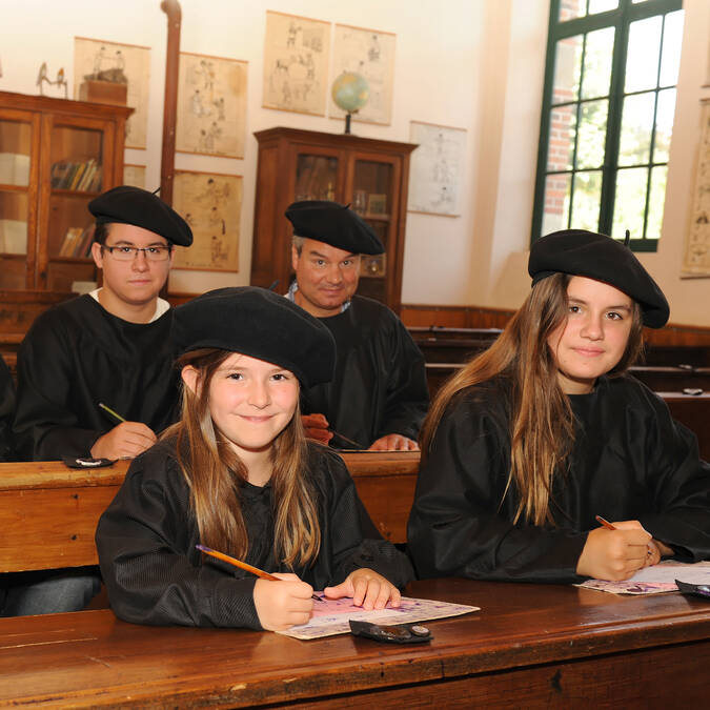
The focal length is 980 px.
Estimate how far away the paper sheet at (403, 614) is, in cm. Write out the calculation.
Edge pixels: (282, 634), (478, 607)
Physical size ≈ 35.1 cm
Size in the image = √((478 − 282)² + (634 − 607)²) = 198 px
Depth = focal length × physical size ÷ size in the image = 980 × 35.1 ÷ 198 = 173.7 cm
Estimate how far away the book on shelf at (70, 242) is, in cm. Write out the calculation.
Edge pixels: (77, 227), (66, 257)
Physical size ≈ 23.9 cm
Size in the image = √((77 − 66)² + (257 − 227)²) = 32 px
Depth = focal length × physical size ÷ size in the image = 980 × 23.9 ÷ 32 = 731.9 cm
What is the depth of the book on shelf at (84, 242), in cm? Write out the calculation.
Edge pixels: (92, 222), (86, 258)
Physical size ≈ 27.5 cm
Size in the image = √((92 − 86)² + (258 − 222)²) = 36 px
Depth = focal length × physical size ÷ size in the image = 980 × 27.5 ÷ 36 = 748.6 cm
